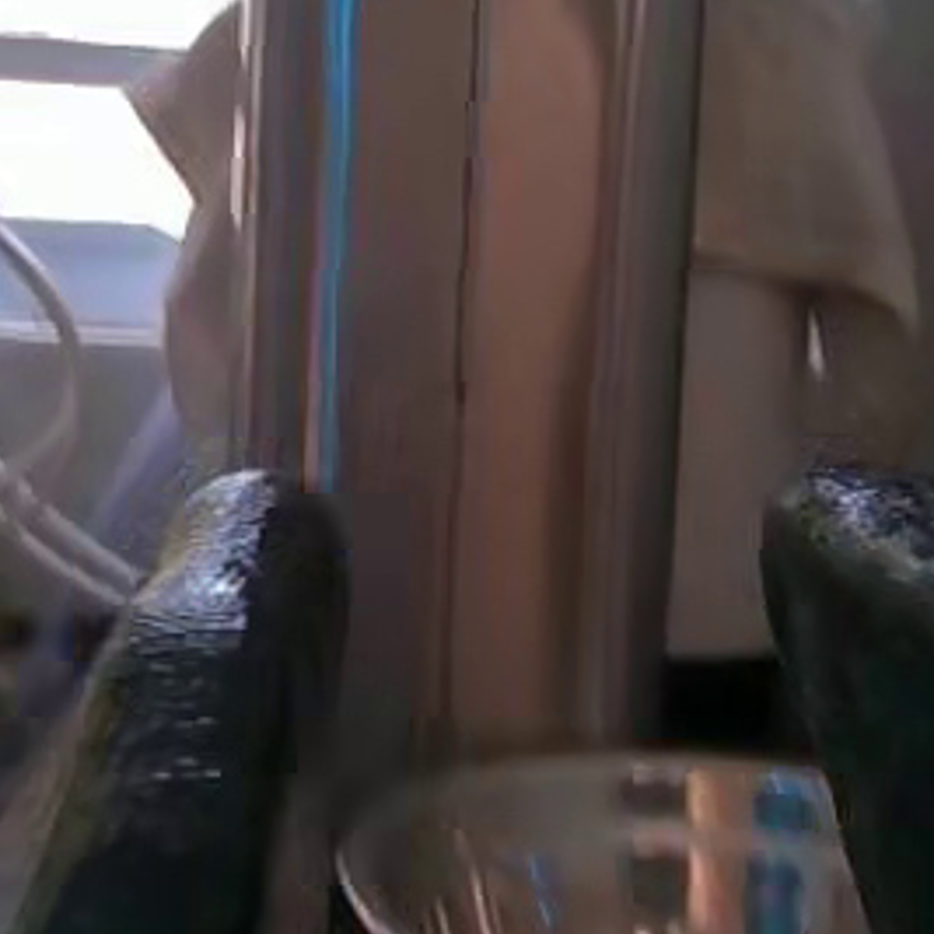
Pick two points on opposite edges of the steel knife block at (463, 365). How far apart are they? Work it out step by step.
Physical size ≈ 10.6 cm
Endpoints: (238, 353), (678, 377)
Size in the image = √((678 - 238)² + (377 - 353)²) = 441 px
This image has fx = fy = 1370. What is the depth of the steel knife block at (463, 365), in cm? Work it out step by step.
Depth = focal length × physical size / size in the image = 1370 × 10.6 / 441 = 32.9 cm
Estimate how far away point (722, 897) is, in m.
0.274
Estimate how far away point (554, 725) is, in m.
0.322
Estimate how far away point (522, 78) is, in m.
0.312
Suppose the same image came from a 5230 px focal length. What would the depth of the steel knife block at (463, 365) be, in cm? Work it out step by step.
Depth = focal length × physical size / size in the image = 5230 × 10.6 / 441 = 125.7 cm
